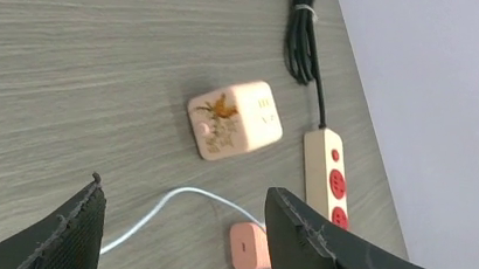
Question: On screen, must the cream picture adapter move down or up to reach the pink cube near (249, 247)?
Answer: Down

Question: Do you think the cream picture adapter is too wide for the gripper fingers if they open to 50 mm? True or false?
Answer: True

